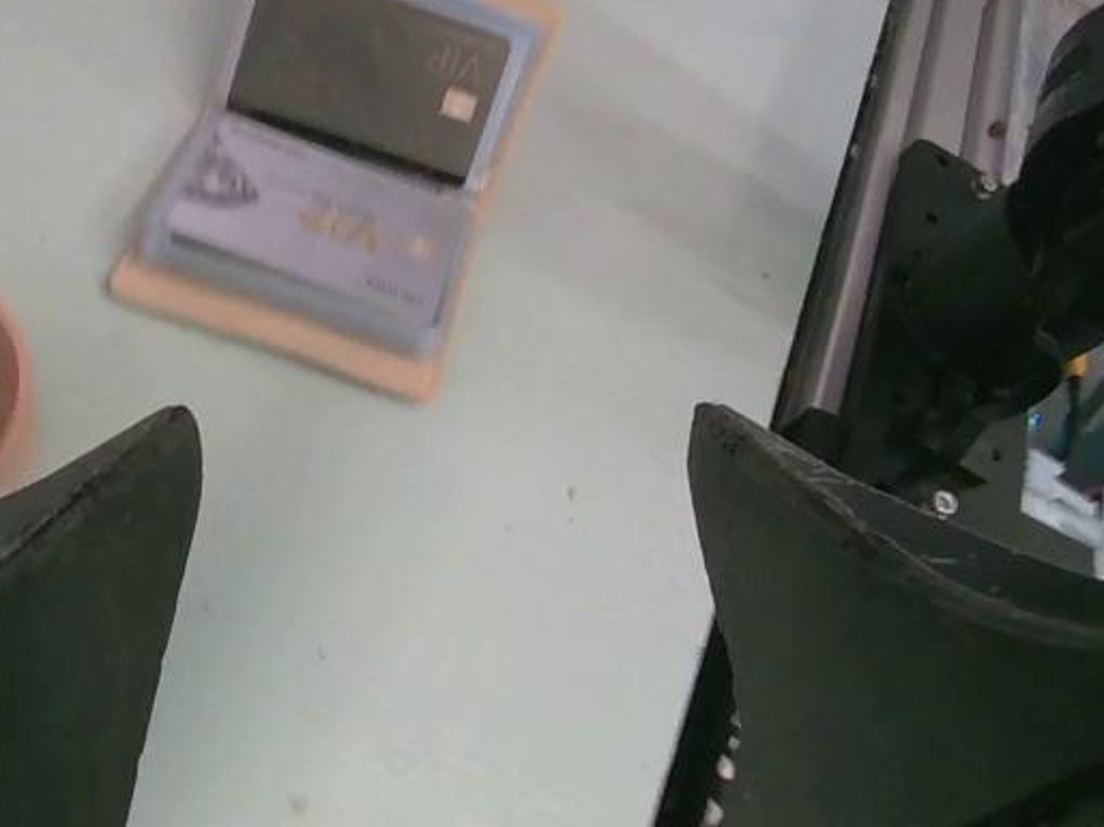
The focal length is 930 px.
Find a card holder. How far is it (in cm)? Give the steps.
Location: (407, 106)
Endpoints: (220, 78), (500, 175)
Size in pixels = sqrt((500 - 220)**2 + (175 - 78)**2) = 296 px
Actual size ~ 10.3 cm
Depth = focal length * actual size / size in pixels = 930 * 10.3 / 296 = 32.4 cm
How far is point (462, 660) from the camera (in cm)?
25.4
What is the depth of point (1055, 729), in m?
0.059
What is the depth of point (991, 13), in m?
0.514
